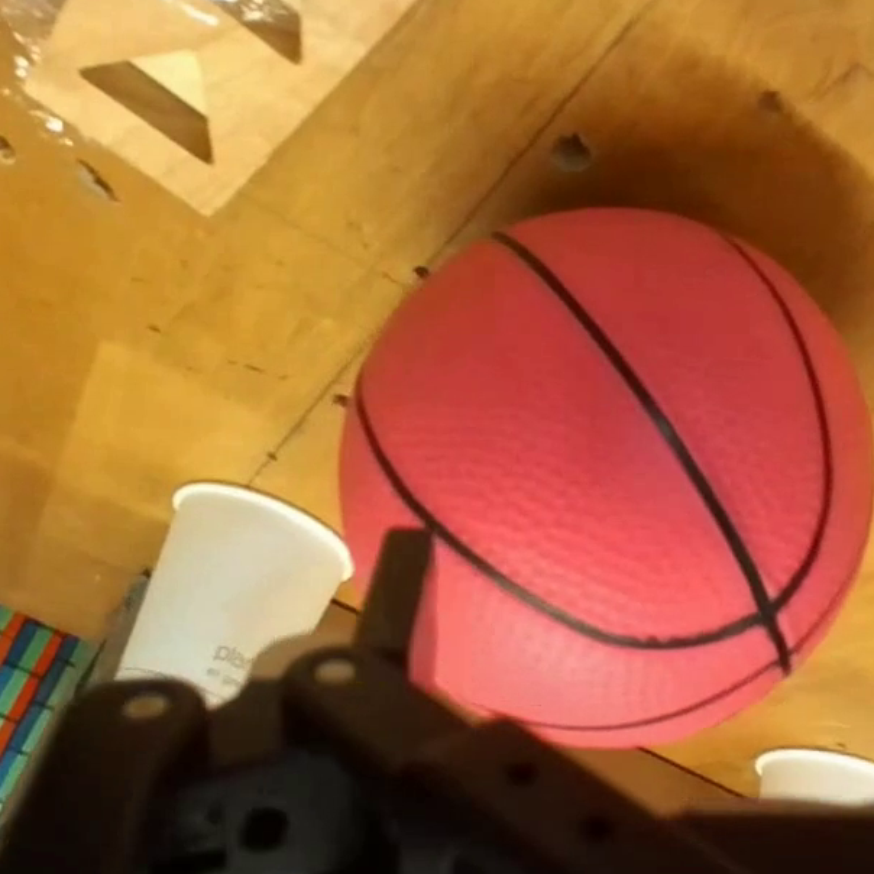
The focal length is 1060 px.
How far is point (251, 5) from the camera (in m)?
0.21
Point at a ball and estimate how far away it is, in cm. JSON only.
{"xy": [611, 420], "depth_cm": 19.0}
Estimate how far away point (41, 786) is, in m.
0.10
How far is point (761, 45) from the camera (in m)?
0.21
